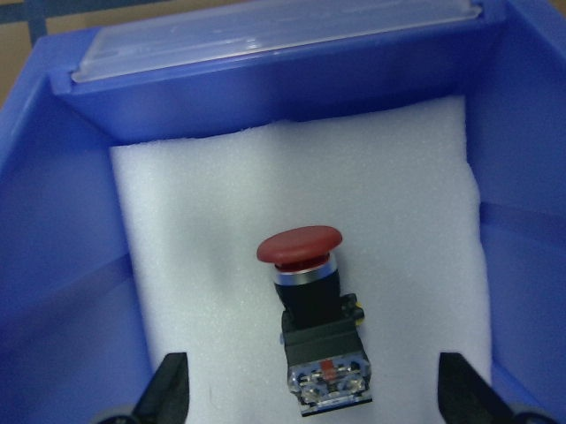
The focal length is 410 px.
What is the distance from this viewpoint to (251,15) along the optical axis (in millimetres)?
169

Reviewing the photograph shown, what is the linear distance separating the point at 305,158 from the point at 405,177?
4.9 centimetres

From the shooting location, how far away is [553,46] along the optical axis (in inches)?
5.13

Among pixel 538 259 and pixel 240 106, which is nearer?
pixel 538 259

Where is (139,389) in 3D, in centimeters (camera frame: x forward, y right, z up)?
(19.5, -6.9, -8.3)

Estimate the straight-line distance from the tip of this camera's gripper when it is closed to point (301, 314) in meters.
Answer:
0.023

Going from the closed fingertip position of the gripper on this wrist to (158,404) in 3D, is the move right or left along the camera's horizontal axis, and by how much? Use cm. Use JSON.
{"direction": "left", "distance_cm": 4.7}

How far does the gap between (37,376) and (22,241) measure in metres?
0.044

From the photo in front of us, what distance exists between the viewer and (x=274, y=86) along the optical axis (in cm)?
17.2

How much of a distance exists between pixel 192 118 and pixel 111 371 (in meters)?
0.116

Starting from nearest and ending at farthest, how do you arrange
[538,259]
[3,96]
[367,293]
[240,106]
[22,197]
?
1. [22,197]
2. [538,259]
3. [240,106]
4. [367,293]
5. [3,96]

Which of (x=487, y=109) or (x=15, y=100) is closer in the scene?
(x=15, y=100)

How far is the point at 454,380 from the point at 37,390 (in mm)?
133

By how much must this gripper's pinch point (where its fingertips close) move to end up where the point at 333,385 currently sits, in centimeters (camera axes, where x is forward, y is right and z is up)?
(1.9, 0.9, -1.8)

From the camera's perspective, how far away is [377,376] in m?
0.210

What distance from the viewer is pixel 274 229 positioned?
0.660 feet

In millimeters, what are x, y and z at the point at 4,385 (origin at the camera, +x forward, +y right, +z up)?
(117, -81, -49)

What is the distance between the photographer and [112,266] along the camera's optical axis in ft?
0.617

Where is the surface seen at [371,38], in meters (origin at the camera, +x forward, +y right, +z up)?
(0.155, 0.033, 0.066)

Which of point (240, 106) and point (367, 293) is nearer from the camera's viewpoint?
point (240, 106)

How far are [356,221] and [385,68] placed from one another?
7.1 cm

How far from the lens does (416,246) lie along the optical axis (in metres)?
0.201

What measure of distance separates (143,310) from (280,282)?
7.8cm

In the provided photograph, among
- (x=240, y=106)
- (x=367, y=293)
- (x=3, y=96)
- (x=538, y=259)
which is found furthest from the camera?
(x=3, y=96)

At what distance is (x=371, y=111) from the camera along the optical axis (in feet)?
0.649

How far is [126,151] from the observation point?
19.8 centimetres

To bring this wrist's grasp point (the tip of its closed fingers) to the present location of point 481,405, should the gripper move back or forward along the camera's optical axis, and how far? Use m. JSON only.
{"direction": "back", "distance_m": 0.047}
